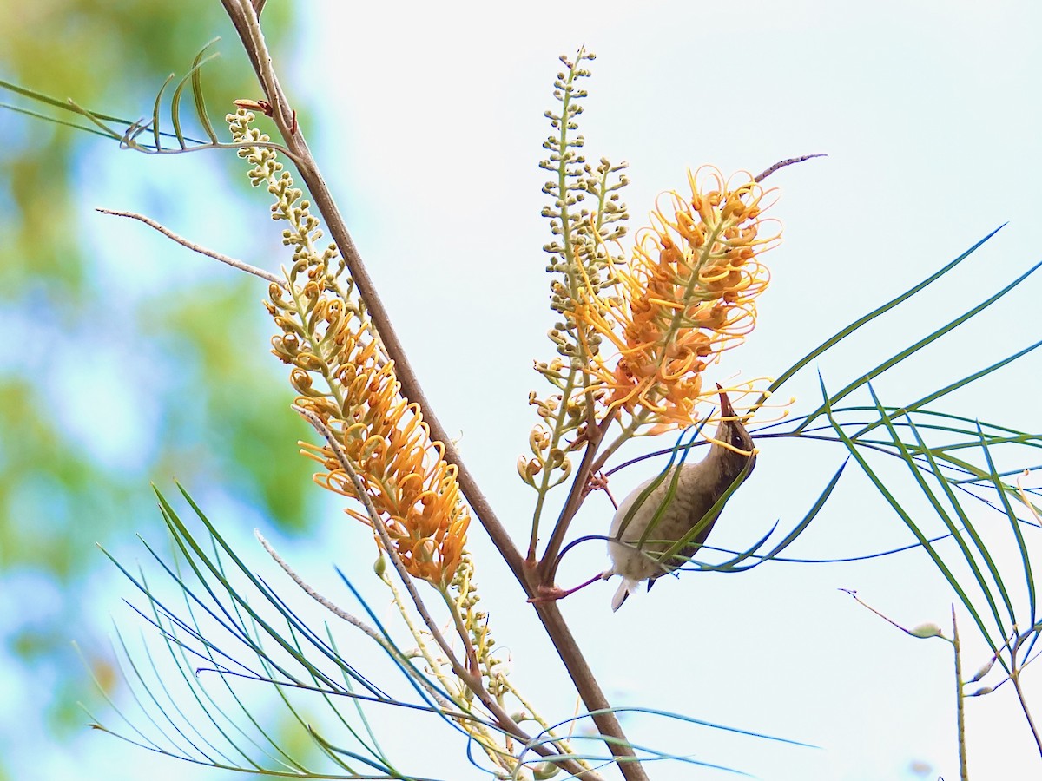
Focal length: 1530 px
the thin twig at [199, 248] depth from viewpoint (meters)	0.391
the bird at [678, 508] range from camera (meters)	0.409
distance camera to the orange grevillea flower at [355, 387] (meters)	0.359
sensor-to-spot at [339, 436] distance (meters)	0.361
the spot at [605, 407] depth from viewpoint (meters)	0.387
